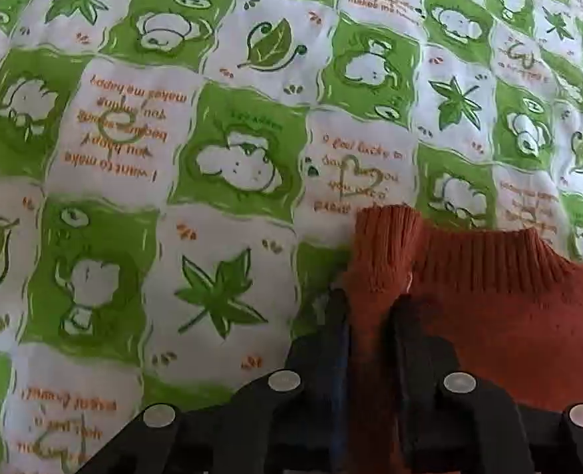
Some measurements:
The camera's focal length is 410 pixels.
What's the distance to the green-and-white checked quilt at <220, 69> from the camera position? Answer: 135 mm, roughly.
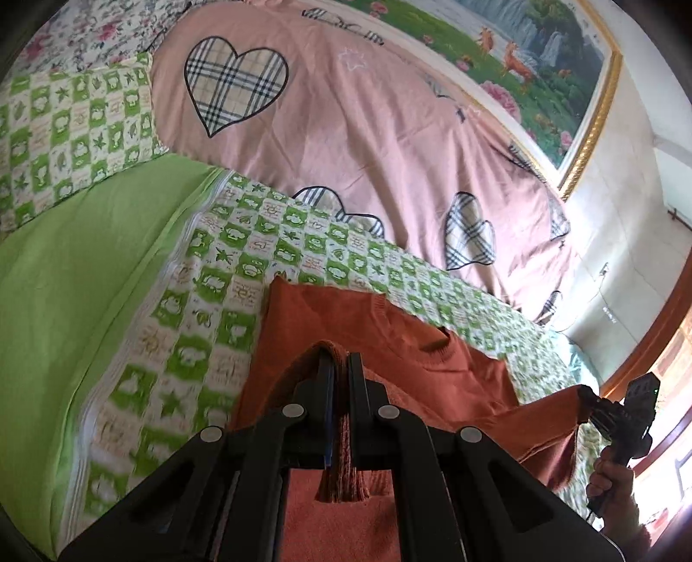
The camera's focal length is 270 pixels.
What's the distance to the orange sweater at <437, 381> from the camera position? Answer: 343 mm, roughly.
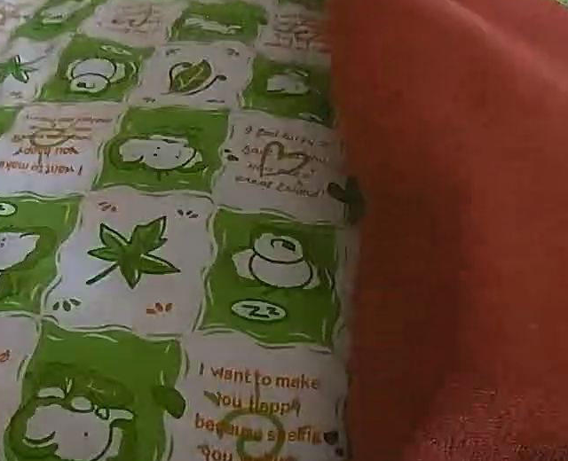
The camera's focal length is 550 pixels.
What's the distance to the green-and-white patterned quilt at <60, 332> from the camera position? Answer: 135 mm, roughly.
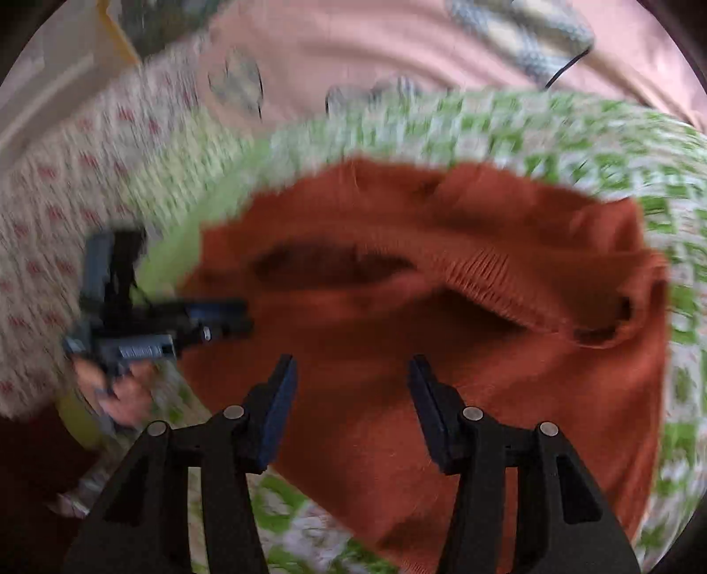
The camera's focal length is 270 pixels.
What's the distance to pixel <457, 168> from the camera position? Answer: 218 mm, roughly.
